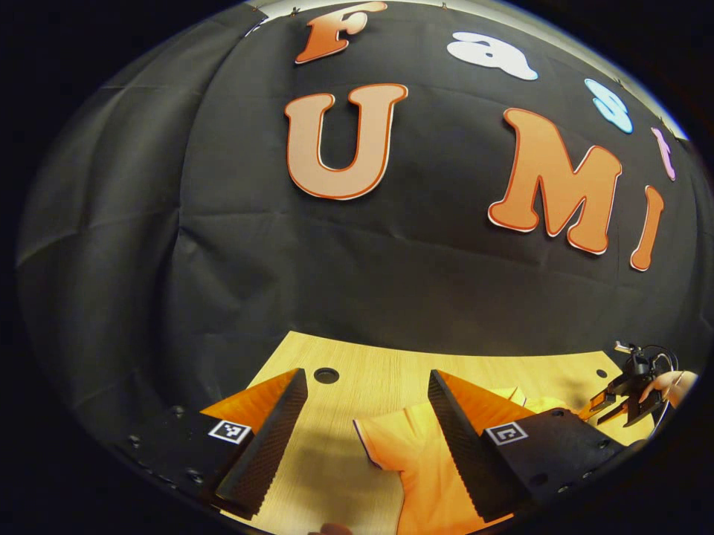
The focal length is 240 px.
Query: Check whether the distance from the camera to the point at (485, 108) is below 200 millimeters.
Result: No.
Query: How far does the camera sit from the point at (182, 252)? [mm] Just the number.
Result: 505
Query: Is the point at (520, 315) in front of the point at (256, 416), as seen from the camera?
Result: No.
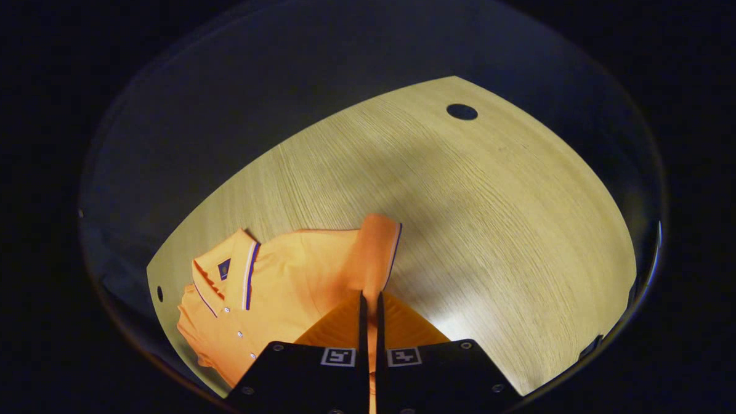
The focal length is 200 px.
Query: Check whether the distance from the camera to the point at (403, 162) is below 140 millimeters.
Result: No.
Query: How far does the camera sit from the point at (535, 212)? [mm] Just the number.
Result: 172
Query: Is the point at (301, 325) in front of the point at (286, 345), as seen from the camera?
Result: No.
